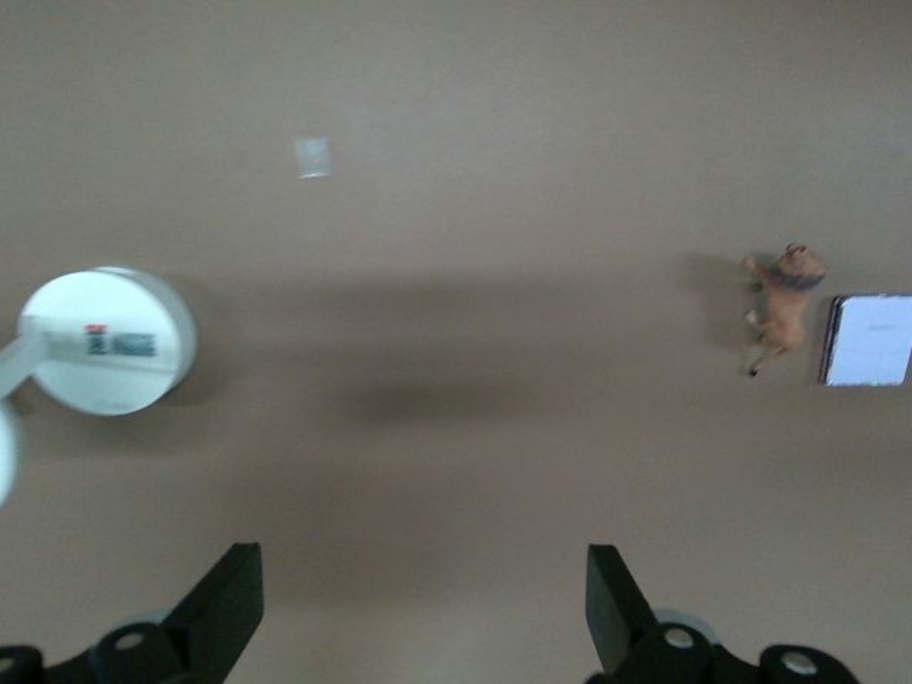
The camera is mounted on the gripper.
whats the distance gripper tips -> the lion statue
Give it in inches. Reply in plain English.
The lion statue is 16.1 inches away.
